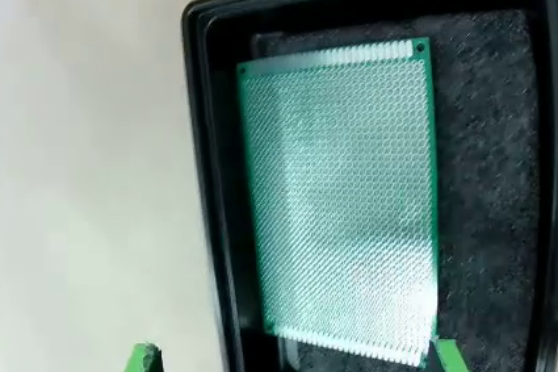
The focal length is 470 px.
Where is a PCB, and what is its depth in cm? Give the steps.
Pixel: (343, 201)
Opposite edges: (331, 49), (359, 355)
Size in pixels = sqrt((359 - 331)^2 + (355 - 49)^2) = 307 px
Actual size: about 12.1 cm
Distance = focal length * actual size / size in pixels = 470 * 12.1 / 307 = 18.5 cm
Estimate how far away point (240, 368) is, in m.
0.203
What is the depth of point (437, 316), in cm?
16.8
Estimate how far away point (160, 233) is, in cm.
24.4
